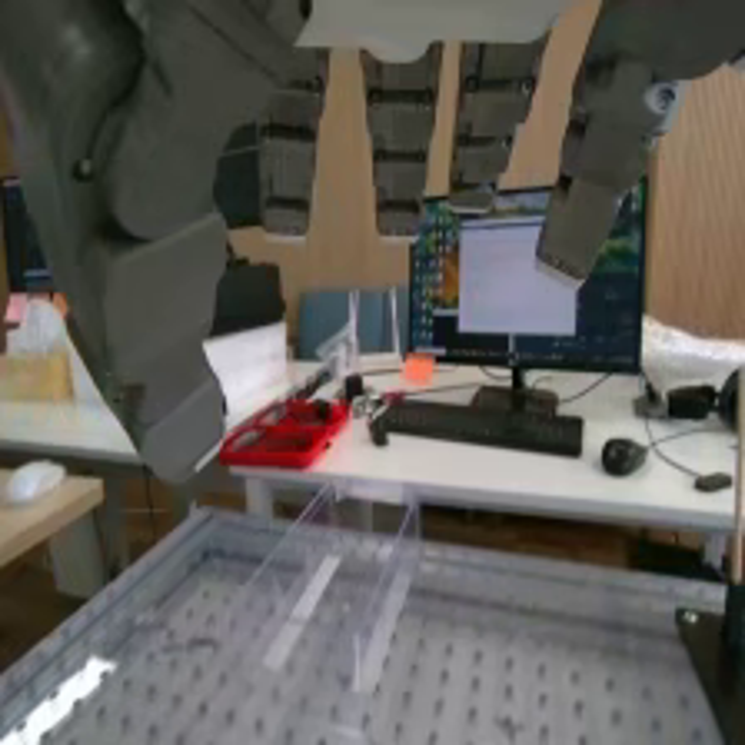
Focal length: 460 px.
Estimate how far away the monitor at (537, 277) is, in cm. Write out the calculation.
True span ≈ 53.9 cm
Endpoints: (410, 277), (643, 277)
Apparent span = 643 - 410 = 233 px
Depth = focal length × true span / apparent span = 460 × 53.9 / 233 = 106.4 cm
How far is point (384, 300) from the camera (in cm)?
270.6
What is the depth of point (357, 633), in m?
0.370
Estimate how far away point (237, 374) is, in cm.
129.0
